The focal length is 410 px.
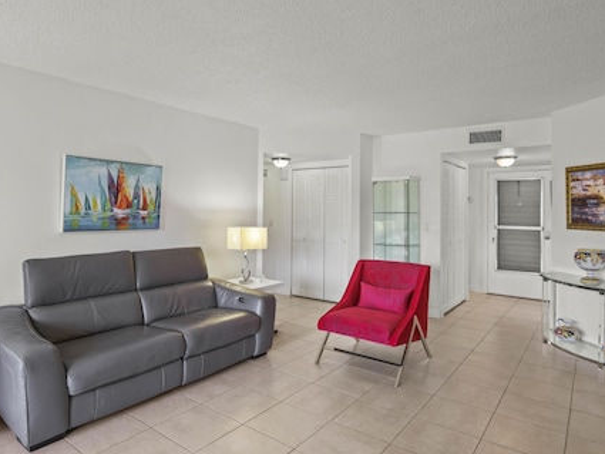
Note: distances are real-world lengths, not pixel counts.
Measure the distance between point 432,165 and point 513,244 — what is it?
8.52ft

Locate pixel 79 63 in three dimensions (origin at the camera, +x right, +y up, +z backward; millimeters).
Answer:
(-1698, 1241, -2974)

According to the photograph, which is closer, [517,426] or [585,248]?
[517,426]

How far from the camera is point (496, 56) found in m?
3.01

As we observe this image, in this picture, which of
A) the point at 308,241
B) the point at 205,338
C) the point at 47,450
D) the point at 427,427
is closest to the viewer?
the point at 47,450

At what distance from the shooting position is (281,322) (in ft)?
17.0

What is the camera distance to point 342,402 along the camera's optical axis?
307 centimetres

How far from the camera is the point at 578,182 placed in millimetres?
4223

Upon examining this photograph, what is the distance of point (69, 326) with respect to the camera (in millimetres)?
2953

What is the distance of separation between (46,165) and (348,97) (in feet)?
9.00

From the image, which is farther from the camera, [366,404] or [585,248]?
[585,248]

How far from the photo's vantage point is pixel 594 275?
404cm

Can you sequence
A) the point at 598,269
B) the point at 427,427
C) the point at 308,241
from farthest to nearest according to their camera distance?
the point at 308,241, the point at 598,269, the point at 427,427

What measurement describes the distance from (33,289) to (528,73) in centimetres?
413

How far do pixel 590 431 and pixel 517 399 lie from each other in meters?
0.50

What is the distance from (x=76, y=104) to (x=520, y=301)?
6.72 m

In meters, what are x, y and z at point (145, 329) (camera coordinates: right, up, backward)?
(-1.26, -0.81, -3.20)

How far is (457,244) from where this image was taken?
631cm

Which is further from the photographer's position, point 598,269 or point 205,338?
point 598,269

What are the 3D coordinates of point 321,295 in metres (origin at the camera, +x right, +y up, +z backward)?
(0.26, -1.05, -6.38)

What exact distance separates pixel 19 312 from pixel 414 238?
14.9 feet

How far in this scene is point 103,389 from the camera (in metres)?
2.59

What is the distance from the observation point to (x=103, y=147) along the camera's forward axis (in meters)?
3.60
